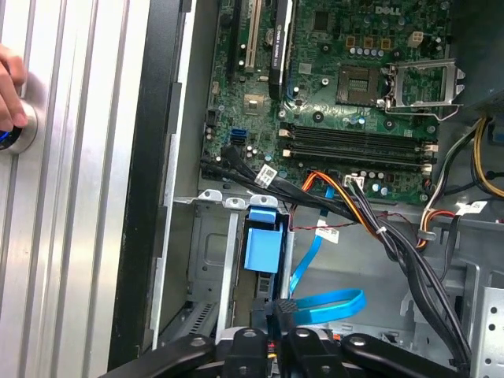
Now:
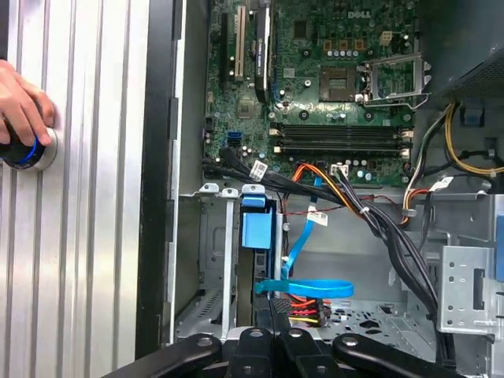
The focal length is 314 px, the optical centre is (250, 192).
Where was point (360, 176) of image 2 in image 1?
[375, 189]
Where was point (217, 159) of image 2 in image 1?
[218, 158]
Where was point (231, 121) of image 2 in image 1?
[236, 117]
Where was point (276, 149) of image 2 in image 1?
[285, 152]
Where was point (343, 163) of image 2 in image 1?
[358, 174]
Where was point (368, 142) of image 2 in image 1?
[387, 153]
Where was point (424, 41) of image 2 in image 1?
[458, 46]
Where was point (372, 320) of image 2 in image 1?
hidden
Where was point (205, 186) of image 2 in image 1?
[206, 192]
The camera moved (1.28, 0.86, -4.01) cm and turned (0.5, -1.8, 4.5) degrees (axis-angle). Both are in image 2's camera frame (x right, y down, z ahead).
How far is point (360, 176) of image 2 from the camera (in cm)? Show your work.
In image 1: (375, 189)
Lens distortion: small
Corrected for the turn = (375, 189) rotated by (-0.5, 1.8, -4.5) degrees = (386, 181)
Shift in x = 386 − 360 = 26 px
Pixels from centre = 386 − 250 = 136 px
Depth = (focal length × move right − pixels from centre × move ahead) ÷ shift = (314 × 1.28 − 136 × (-4.01)) ÷ 26 = (401.92 − (-545.36)) ÷ 26 = 947.28 ÷ 26 = 36.4 cm
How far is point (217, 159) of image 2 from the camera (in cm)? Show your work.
In image 1: (218, 158)
Lens distortion: small
Corrected for the turn = (218, 158) rotated by (-0.5, 1.8, -4.5) degrees = (226, 163)
Shift in x = 226 − 217 = 9 px, too small to triangulate
Estimated depth ≈ 37.4 cm
